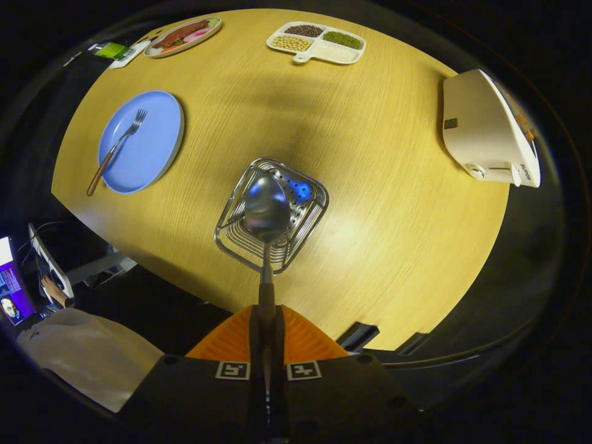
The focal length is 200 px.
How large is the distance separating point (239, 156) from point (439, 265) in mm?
372

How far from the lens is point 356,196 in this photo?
0.846 ft

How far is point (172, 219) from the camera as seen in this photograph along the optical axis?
0.27 meters

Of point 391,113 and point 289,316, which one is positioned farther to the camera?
point 391,113

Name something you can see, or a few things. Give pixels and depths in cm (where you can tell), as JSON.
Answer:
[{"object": "fork", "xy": [133, 128], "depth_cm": 23.3}, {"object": "wire cutlery holder", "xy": [296, 231]}, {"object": "white appliance", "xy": [484, 132]}, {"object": "blue plate", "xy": [151, 154], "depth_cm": 24.8}, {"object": "laptop", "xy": [3, 283]}, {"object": "wooden table", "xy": [376, 185], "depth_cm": 25.4}]

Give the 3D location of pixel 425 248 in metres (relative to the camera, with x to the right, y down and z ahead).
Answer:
(0.206, 0.043, 0.268)

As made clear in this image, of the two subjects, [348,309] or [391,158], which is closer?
[391,158]

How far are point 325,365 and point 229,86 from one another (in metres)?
0.37

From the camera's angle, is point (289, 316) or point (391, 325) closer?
point (289, 316)

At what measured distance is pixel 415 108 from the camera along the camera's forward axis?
232 mm

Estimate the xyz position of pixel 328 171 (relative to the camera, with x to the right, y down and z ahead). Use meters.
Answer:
(0.044, -0.075, 0.253)

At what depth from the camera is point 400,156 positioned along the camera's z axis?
24.7 cm

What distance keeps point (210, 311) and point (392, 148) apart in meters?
0.43

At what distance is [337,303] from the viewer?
11.45 inches

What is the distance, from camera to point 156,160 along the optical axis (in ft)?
0.82

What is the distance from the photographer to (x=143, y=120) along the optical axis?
0.23m

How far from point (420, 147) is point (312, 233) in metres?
0.23

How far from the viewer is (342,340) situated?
0.30 m
